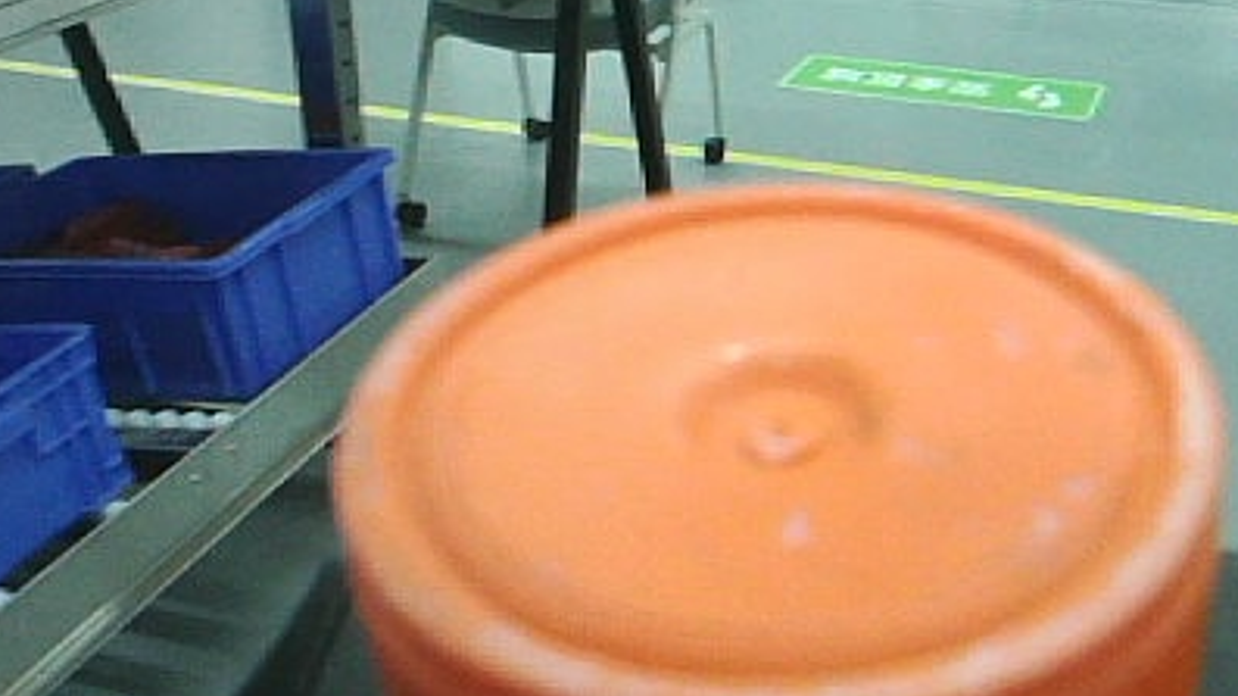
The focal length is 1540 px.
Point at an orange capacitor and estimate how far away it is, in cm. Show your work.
Location: (774, 600)
Opposite edges: (363, 610), (1208, 610)
Size in the image = 1208 - 363 = 845 px
Actual size ≈ 4.1 cm
Depth = focal length × actual size / size in the image = 1540 × 4.1 / 845 = 7.5 cm
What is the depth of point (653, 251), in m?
0.091
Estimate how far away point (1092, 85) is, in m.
4.045
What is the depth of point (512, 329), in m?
0.087
